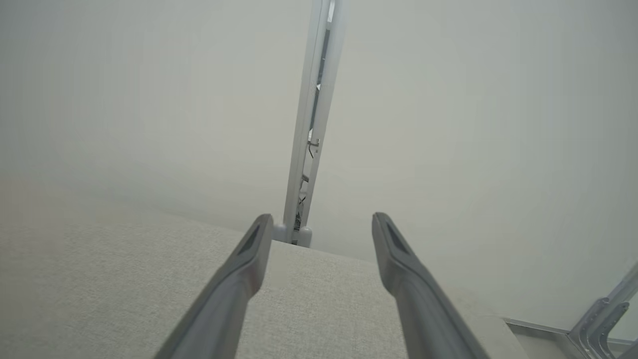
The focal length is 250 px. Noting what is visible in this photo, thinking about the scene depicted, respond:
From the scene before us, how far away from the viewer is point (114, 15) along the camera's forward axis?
53.1 centimetres

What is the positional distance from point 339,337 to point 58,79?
0.889 m

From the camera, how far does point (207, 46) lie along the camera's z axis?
547 millimetres

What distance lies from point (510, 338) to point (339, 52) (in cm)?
60.0

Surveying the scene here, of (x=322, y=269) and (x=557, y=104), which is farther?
(x=557, y=104)

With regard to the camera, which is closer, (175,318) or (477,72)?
(175,318)

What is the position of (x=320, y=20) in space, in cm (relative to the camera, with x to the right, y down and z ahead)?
(0.2, -38.3, 51.9)

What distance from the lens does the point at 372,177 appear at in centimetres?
63.1

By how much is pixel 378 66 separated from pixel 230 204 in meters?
0.513

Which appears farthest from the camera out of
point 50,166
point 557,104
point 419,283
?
point 50,166

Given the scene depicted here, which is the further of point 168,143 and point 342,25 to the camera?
point 168,143

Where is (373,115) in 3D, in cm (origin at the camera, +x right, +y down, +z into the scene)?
(12.8, -19.7, 57.8)

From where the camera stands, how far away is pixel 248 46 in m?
0.542

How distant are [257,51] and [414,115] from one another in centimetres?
38.4

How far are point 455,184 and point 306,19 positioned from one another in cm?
51.4

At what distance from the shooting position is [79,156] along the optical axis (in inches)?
26.19

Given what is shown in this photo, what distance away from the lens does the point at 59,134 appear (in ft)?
2.114

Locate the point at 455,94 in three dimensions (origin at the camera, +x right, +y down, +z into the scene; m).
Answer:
(0.304, -0.232, 0.540)

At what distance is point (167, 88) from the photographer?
58.6 cm

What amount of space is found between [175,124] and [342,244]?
54.9 cm

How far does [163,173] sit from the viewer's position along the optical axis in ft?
2.189

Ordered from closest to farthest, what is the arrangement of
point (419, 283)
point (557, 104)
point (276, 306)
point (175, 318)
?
point (419, 283), point (175, 318), point (276, 306), point (557, 104)

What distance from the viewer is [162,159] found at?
2.139ft
